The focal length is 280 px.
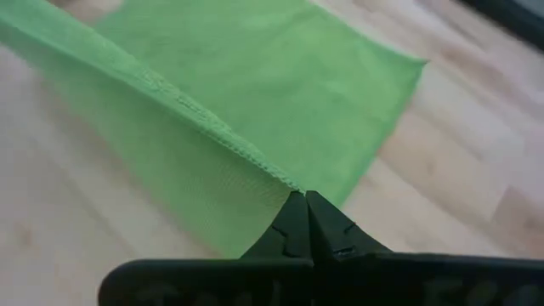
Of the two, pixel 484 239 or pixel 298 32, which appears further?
pixel 298 32

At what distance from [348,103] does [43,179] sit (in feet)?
0.909

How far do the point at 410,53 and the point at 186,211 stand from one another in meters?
0.280

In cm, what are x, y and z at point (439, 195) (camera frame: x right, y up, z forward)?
(14.7, -3.6, 24.3)

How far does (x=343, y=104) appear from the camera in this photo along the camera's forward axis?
0.892 feet

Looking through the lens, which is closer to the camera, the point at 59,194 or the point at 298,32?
the point at 59,194

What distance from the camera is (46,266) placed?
20.3 centimetres

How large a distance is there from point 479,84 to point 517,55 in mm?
68

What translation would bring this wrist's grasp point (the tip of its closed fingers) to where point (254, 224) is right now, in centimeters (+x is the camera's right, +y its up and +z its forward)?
(-2.5, -3.7, 11.0)

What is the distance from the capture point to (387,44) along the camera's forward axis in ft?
0.994

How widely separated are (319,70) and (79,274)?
272 millimetres

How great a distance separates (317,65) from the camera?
287 millimetres

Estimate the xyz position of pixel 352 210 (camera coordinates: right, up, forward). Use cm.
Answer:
(6.7, -4.7, 23.3)

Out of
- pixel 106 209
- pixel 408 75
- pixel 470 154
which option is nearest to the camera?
pixel 106 209

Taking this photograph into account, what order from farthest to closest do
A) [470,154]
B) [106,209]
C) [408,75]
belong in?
[408,75]
[470,154]
[106,209]

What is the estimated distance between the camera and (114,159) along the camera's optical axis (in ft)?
0.777

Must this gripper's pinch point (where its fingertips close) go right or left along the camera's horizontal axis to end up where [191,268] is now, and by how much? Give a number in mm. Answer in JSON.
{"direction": "left", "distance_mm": 21}

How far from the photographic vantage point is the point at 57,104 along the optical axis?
0.253 metres

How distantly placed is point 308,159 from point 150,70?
17.8cm

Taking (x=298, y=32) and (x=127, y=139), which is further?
(x=298, y=32)

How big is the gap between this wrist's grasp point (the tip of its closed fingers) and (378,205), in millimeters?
152

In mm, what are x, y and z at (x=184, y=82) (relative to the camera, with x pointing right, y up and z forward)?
(-87, 70, 270)

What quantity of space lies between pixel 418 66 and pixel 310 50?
11.7 centimetres

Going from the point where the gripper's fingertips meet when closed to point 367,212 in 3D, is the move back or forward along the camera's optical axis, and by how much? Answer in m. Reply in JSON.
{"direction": "forward", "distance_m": 0.124}

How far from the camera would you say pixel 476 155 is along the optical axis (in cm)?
25.9

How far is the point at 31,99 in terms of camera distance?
25.3cm

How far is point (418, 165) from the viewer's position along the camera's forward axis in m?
0.252
